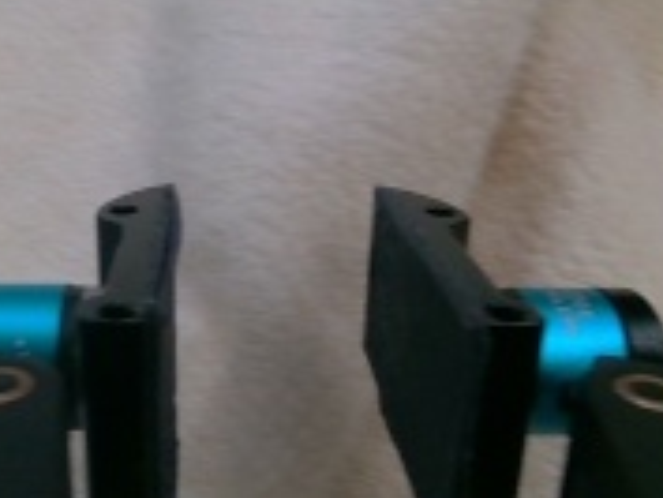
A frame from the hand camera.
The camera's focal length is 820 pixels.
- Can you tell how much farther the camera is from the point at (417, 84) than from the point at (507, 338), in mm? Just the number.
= 87
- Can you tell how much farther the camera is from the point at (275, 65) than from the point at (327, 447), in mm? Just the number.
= 42
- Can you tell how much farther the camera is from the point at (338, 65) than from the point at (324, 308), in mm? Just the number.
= 24
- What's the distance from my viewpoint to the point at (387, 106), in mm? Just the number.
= 161
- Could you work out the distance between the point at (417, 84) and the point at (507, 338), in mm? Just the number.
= 96
